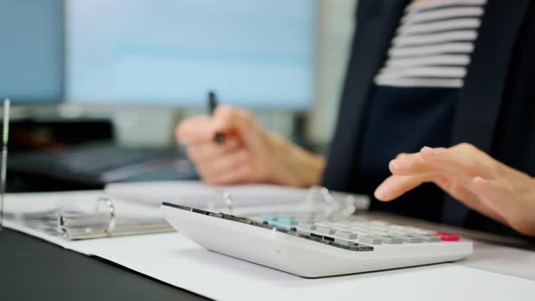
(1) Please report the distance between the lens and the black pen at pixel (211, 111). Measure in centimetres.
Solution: 104.1
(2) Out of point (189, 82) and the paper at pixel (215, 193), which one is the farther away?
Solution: point (189, 82)
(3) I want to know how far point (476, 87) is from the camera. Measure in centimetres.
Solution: 93.5
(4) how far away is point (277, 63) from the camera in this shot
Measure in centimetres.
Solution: 119.1
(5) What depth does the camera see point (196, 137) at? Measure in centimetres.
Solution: 104.8
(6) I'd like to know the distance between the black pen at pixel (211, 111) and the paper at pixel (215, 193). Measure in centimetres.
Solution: 20.1
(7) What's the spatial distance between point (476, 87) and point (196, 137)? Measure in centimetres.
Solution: 29.3
